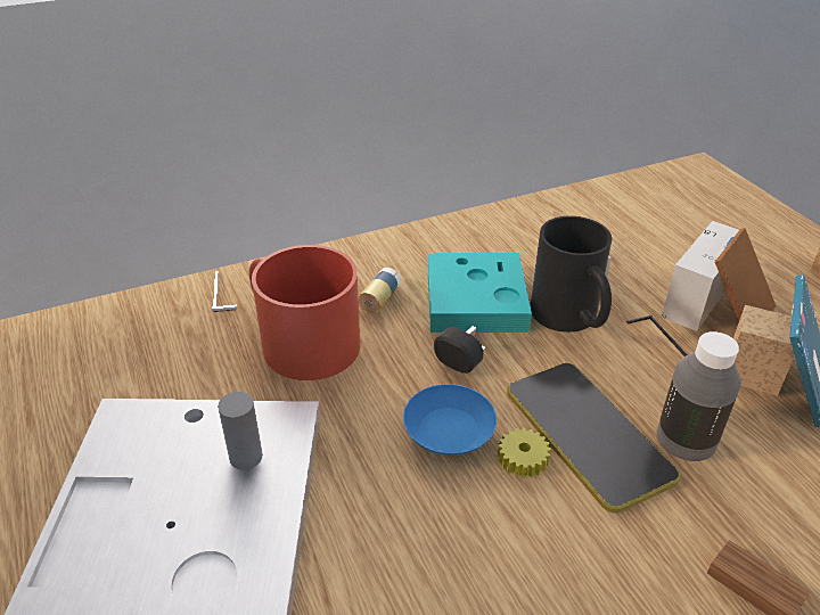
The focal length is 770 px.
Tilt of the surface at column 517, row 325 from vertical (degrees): 0
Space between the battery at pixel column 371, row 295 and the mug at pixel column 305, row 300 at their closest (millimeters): 25
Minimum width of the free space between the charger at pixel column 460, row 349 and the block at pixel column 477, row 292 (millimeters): 17
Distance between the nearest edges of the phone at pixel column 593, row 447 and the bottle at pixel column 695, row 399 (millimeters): 10
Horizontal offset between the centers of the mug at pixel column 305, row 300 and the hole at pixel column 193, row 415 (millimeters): 144
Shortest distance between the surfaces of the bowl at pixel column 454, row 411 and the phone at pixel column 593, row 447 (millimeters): 32
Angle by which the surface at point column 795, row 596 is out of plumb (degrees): 90
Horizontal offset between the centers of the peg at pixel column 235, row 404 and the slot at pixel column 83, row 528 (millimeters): 131
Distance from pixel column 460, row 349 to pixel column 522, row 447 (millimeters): 112
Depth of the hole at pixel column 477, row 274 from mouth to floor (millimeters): 6
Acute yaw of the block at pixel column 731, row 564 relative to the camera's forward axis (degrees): 46
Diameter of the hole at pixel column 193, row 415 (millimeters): 17
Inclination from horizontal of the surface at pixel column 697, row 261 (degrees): 0
